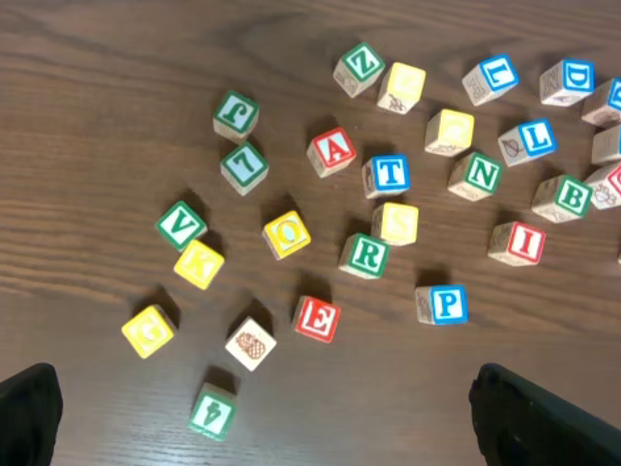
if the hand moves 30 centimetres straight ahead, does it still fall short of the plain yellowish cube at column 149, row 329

No

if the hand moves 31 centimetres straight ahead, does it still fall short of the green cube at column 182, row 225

No

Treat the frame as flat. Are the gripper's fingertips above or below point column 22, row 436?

Above

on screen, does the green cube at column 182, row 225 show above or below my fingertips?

Above

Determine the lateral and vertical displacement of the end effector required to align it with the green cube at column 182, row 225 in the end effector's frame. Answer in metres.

Left: 0.064 metres, down: 0.071 metres

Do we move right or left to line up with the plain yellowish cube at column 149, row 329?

Left

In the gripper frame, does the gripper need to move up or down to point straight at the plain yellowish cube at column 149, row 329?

Down

